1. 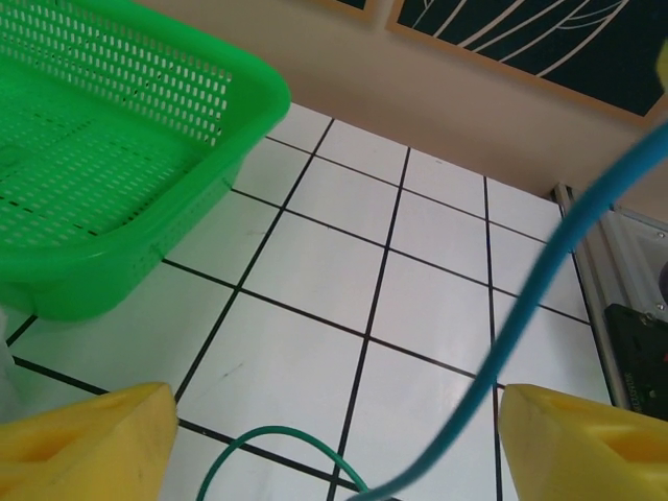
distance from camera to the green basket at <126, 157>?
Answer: ~35.8 cm
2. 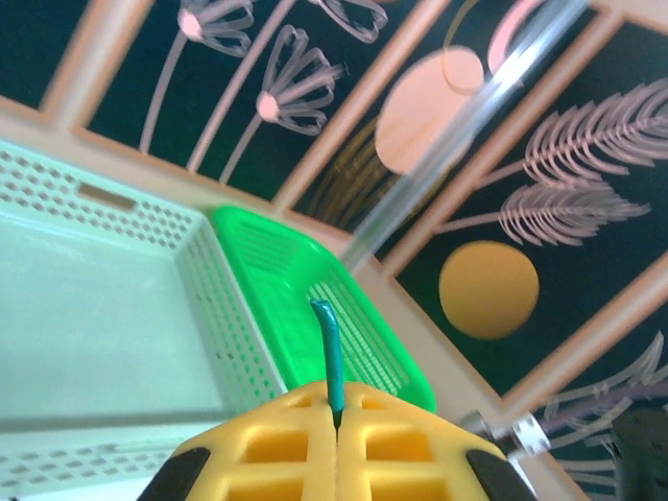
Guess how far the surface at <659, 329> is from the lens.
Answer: ~59.5 cm
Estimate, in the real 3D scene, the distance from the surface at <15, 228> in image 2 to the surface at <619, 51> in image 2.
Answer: ~92.3 cm
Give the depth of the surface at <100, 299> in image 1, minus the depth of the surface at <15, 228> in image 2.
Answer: -19.2 cm
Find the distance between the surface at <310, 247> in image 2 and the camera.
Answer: ~73.8 cm
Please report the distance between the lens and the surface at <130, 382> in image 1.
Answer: ~23.6 cm
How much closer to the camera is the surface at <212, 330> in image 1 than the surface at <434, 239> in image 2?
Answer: 56.6 cm
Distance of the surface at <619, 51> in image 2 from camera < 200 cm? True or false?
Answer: True
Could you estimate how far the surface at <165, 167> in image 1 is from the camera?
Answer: ~36.1 cm
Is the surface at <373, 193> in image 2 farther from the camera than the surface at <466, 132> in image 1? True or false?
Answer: True
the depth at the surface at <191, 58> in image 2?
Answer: ~48.6 cm
